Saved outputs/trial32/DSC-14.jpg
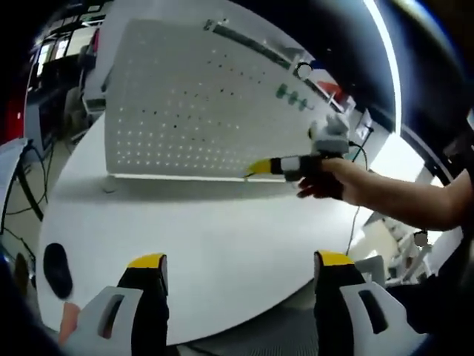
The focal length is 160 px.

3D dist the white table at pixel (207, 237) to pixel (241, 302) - 16 cm
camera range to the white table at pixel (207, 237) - 32 cm
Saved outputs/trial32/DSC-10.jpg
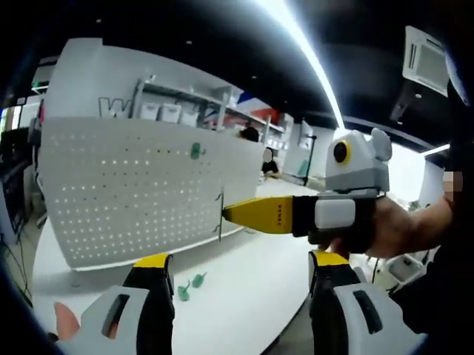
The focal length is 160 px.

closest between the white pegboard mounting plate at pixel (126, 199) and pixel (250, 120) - the white pegboard mounting plate at pixel (126, 199)
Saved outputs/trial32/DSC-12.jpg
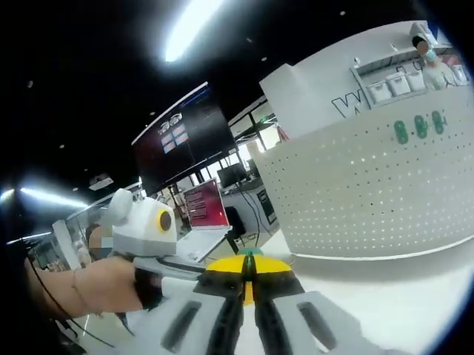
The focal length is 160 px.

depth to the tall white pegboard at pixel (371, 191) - 26 cm
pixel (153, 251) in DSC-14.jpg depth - 24 cm
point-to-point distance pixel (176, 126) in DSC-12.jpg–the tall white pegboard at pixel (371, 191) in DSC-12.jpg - 76 cm
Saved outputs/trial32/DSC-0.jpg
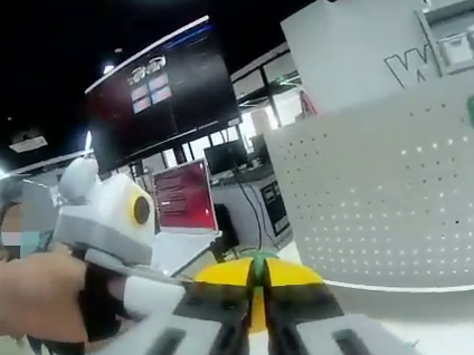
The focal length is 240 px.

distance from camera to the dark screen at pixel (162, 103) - 68 cm
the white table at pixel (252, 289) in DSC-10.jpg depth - 35 cm
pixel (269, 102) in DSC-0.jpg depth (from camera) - 408 cm
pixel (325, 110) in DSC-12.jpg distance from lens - 222 cm
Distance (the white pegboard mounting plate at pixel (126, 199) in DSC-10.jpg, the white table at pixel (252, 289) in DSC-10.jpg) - 39 cm
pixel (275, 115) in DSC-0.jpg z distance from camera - 405 cm
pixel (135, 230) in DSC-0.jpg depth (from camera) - 16 cm
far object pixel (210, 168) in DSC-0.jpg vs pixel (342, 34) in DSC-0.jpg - pixel (210, 168) in DSC-0.jpg
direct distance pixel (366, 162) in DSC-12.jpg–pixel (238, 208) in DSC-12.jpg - 251 cm
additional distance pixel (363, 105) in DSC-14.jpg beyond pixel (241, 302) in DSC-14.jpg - 328 cm
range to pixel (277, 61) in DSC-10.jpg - 229 cm
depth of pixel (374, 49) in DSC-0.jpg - 205 cm
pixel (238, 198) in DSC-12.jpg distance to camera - 262 cm
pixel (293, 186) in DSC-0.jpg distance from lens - 47 cm
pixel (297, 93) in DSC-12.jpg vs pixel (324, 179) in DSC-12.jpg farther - pixel (297, 93) in DSC-12.jpg
